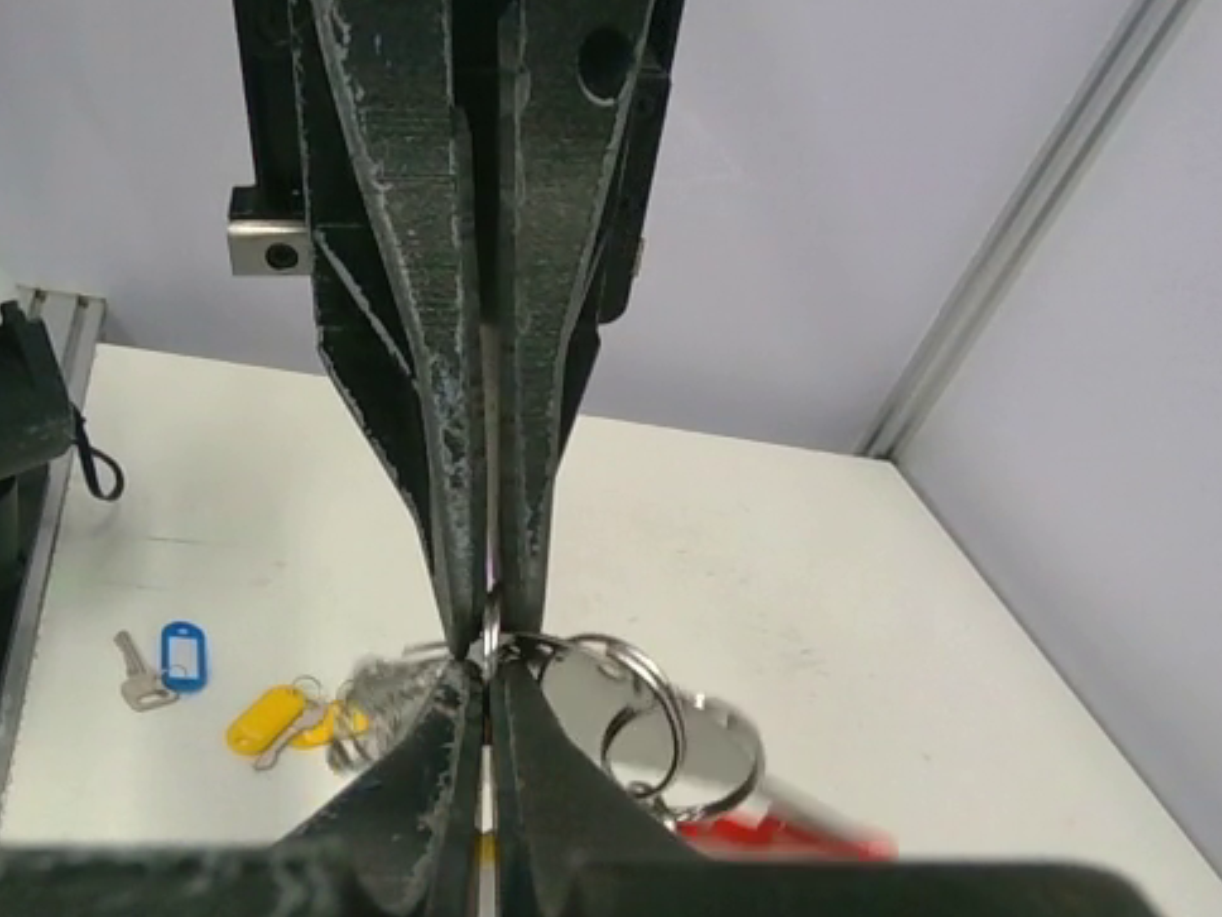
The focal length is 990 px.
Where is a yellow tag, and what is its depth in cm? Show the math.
Position in the image: (278, 708)
Edges: (237, 749), (296, 690)
Size in the image = sqrt((296 - 237)^2 + (749 - 690)^2) = 83 px
Physical size ≈ 4.2 cm
Depth = focal length * physical size / size in the image = 990 * 4.2 / 83 = 50.1 cm
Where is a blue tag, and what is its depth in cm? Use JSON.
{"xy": [183, 653], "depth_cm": 50.4}
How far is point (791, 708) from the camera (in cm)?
61.9
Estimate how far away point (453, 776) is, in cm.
9.7
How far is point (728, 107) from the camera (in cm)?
72.7
